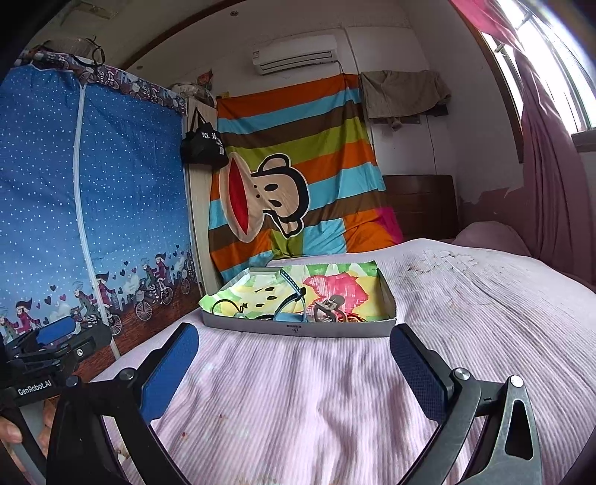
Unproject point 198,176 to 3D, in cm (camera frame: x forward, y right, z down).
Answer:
(140.3, -65.7, -57.2)

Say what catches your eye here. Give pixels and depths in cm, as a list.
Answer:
- tray (298, 329): 35.2 cm

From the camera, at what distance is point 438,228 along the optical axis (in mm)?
1546

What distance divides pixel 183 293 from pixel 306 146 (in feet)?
4.499

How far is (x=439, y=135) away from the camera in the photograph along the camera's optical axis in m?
1.431

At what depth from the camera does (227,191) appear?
1552 millimetres

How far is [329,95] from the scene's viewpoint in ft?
5.093

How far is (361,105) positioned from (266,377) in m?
2.009

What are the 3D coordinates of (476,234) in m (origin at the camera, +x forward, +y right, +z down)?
(0.936, 0.974, -0.136)

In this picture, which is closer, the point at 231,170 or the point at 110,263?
the point at 110,263

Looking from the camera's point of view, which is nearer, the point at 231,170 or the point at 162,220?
the point at 162,220

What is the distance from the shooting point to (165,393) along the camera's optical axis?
2.66 inches

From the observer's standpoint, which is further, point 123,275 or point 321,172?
point 321,172

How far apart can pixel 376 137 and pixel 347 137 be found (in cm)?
28.0

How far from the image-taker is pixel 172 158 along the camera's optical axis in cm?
110.2

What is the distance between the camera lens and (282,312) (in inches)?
15.64

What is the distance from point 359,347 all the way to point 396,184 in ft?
5.351

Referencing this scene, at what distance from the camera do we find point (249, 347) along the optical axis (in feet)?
1.105
